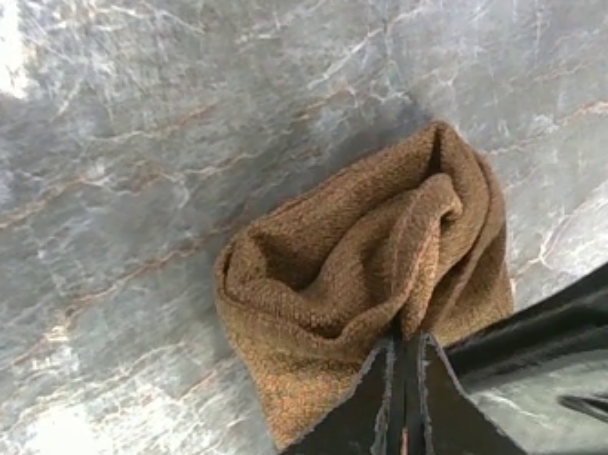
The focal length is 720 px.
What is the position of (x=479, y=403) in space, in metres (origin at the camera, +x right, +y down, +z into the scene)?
(0.036, 0.036, 0.141)

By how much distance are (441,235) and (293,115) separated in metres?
0.04

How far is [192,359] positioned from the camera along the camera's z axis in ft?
0.52

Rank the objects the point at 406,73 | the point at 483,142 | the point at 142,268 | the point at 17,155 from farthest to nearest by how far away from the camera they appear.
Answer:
the point at 483,142 > the point at 406,73 > the point at 142,268 > the point at 17,155

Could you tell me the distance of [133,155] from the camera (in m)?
0.14

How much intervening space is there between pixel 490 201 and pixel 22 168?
9.1 centimetres

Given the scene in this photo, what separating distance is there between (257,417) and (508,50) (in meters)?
0.12

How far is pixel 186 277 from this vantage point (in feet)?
0.50

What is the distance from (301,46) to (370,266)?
46mm

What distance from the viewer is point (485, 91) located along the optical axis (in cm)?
18.6

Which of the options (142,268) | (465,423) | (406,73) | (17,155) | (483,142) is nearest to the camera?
(465,423)

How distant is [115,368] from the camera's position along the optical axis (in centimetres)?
14.9

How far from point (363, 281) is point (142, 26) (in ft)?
0.20

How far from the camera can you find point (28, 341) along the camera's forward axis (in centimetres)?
13.6

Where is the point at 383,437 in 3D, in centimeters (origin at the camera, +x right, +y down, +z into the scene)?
(1.0, 2.7, 9.2)

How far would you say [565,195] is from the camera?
232 millimetres

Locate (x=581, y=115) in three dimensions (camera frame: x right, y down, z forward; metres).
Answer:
(0.089, -0.036, 0.220)

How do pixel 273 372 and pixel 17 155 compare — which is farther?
pixel 273 372

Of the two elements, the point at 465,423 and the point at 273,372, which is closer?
the point at 465,423

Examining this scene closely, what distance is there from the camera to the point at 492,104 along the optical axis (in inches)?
7.51

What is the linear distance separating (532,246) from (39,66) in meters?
0.16

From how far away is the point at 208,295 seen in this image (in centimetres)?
15.6

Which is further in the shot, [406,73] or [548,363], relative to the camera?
[406,73]
